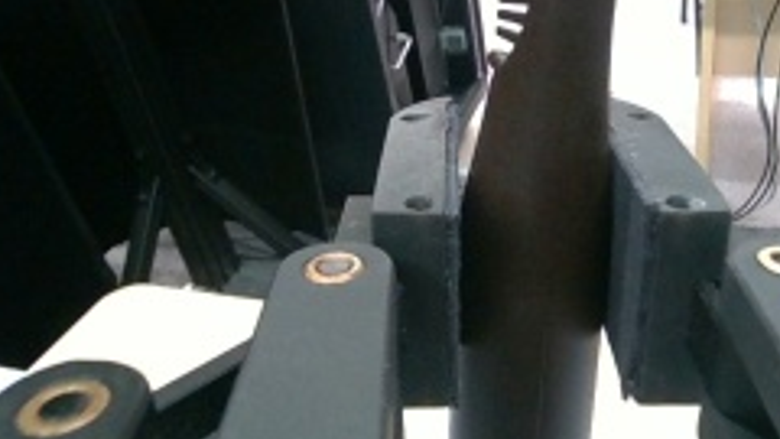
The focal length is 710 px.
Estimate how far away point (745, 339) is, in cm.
7.0
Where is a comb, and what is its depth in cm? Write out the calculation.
Location: (547, 79)
Edge pixels: (471, 171), (607, 179)
Span in the image = √((607 − 471)² + (179 − 171)²) = 136 px
Actual span ≈ 1.8 cm
Depth = focal length × actual span / span in the image = 710 × 1.8 / 136 = 9.4 cm
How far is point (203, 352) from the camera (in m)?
0.441
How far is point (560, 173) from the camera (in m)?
0.091
